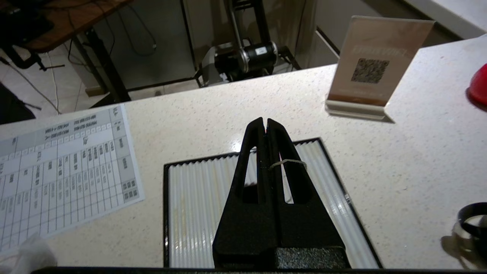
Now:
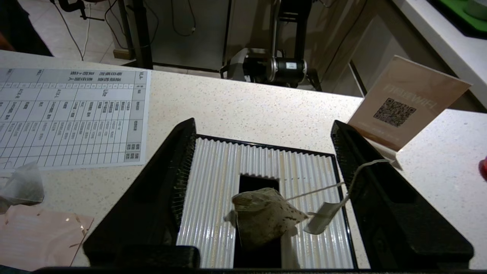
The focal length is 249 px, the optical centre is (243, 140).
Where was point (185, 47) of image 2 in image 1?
[153, 65]
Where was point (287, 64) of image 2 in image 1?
[257, 50]
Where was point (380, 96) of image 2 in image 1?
[351, 59]
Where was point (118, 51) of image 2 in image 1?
[90, 90]
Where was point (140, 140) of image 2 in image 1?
[134, 176]
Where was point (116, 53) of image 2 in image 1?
[89, 91]
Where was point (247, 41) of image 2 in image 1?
[212, 39]
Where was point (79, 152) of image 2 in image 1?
[78, 207]
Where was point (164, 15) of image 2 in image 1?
[123, 40]
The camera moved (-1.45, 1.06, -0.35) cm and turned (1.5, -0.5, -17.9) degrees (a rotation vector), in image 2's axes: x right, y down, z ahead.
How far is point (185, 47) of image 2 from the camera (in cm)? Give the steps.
In image 1: (153, 65)
Lens distortion: small
Without the rotation = (153, 65) rotated by (-1.5, 0.5, 17.9) degrees = (182, 49)
Disparity in x = 182 − 185 = -3 px, too small to triangulate
Depth by eye ≈ 175.3 cm
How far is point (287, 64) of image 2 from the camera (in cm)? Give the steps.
In image 1: (257, 50)
Lens distortion: small
Without the rotation = (257, 50) rotated by (-1.5, 0.5, 17.9) degrees = (285, 66)
Disparity in x = 285 − 287 = -2 px, too small to triangulate
Depth by eye ≈ 119.0 cm
